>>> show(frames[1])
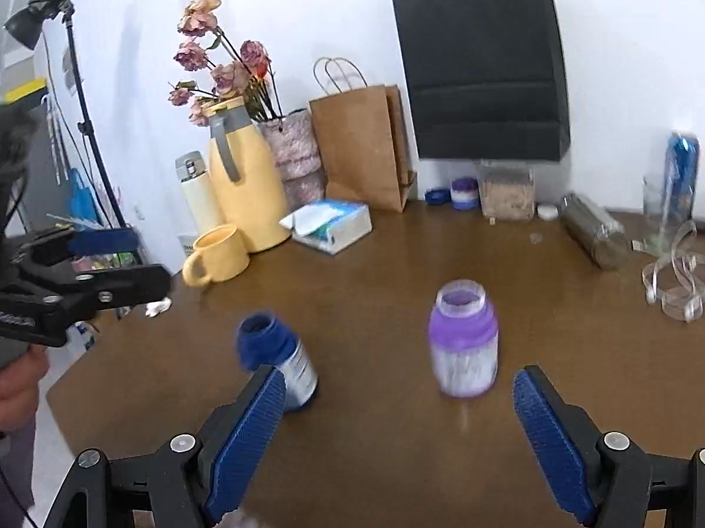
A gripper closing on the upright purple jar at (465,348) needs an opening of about 6.2 cm.
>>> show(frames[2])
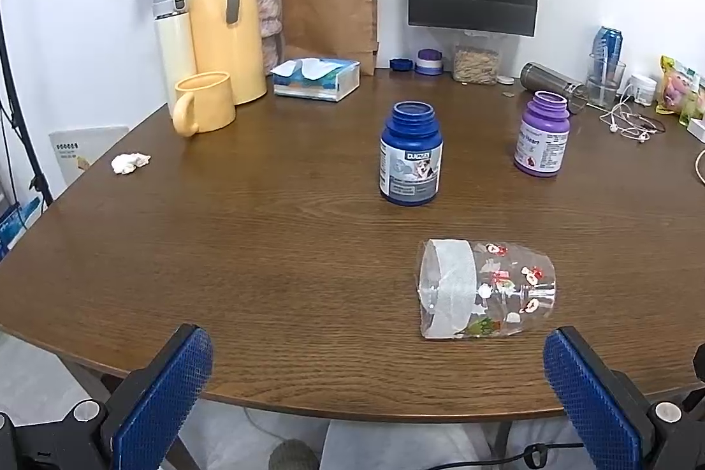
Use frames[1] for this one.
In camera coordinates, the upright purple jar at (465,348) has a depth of 29.5 cm.
